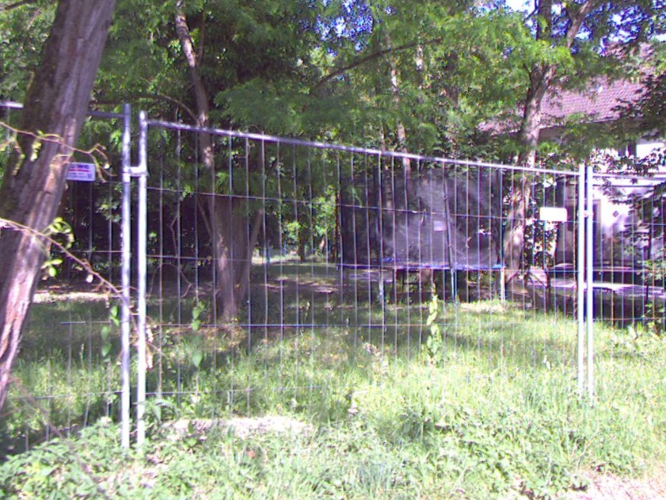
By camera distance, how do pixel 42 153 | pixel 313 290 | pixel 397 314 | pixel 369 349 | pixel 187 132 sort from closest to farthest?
pixel 42 153 → pixel 369 349 → pixel 187 132 → pixel 397 314 → pixel 313 290

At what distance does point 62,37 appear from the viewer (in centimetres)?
337

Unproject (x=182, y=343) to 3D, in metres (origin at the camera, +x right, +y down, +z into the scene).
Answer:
(-1.71, 1.01, 8.68)

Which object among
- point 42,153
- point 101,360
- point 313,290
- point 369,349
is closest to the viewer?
point 42,153

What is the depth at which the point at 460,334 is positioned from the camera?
10.2 metres

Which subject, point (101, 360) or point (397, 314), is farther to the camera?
point (397, 314)

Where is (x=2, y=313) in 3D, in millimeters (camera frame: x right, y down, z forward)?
(-1456, 267, 3306)

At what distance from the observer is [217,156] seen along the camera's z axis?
11006mm

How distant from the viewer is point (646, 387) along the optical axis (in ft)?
20.4

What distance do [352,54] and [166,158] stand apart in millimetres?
2941

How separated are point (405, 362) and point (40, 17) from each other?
5.31 meters

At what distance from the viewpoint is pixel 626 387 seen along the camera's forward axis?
669 centimetres

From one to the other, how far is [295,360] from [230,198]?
3204 millimetres

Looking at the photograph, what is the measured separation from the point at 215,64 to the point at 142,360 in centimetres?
440

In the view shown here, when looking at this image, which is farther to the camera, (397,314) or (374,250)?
(374,250)

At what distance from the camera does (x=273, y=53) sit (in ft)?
35.6

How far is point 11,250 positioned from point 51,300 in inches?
478

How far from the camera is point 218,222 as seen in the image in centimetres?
1129

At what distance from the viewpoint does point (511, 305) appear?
47.6 ft

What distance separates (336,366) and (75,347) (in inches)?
114

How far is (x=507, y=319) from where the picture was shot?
11.5 meters

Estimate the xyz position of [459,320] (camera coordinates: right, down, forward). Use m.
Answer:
(1.90, 1.03, 12.27)

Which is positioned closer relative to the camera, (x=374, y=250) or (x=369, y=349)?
(x=369, y=349)
